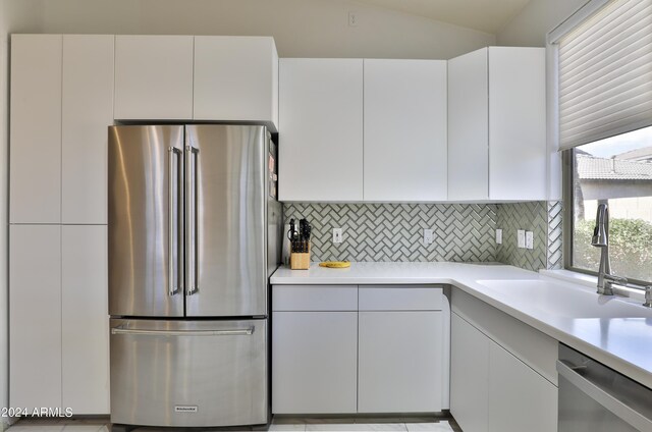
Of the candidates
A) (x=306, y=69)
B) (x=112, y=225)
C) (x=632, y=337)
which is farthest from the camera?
(x=306, y=69)

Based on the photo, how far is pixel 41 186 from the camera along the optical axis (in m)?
2.05

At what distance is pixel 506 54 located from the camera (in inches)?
83.9

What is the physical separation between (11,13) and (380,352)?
9.94 ft

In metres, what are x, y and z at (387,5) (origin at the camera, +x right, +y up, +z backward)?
(0.46, 1.58, -2.64)

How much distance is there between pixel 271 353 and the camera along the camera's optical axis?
6.84ft

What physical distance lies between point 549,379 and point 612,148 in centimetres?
126

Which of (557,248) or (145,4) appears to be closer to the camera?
(557,248)

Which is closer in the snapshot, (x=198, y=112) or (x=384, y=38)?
(x=198, y=112)

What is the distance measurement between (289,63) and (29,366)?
7.96 ft

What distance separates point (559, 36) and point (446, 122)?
2.47ft

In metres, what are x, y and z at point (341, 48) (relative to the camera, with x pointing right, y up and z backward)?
(0.12, 1.28, -2.69)

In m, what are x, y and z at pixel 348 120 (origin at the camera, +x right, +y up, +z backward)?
(0.15, 0.64, -2.35)

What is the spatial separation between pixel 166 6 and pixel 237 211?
183 centimetres

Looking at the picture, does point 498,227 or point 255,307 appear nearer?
point 255,307

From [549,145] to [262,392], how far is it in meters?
2.23

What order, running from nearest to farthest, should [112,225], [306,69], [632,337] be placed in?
[632,337], [112,225], [306,69]

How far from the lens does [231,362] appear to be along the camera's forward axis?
6.45 ft

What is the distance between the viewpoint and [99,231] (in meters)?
2.06

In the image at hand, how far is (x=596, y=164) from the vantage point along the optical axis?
1892 millimetres

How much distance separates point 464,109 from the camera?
226 centimetres

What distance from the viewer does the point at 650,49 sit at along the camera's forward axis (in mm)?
1479

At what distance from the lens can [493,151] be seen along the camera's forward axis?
7.02 ft
